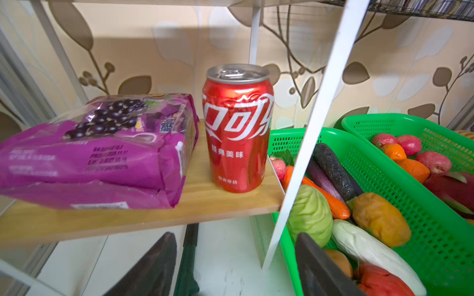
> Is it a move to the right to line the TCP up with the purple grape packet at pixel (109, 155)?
no
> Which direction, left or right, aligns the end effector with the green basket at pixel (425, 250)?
right
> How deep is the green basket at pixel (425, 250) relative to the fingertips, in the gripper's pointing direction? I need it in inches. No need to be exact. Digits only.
4
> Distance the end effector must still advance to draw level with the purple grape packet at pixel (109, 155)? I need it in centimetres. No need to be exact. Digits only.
6
